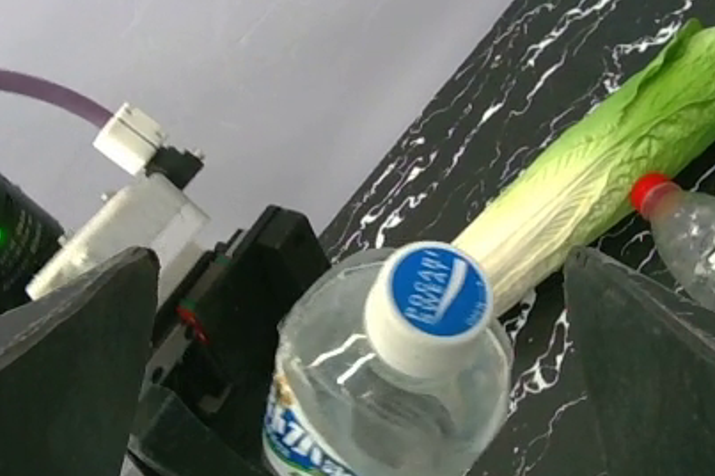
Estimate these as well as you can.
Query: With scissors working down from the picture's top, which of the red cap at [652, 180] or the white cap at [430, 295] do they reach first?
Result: The red cap
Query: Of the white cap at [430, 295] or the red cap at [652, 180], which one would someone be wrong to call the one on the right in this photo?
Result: The white cap
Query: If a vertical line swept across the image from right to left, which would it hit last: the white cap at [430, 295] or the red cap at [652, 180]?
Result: The white cap
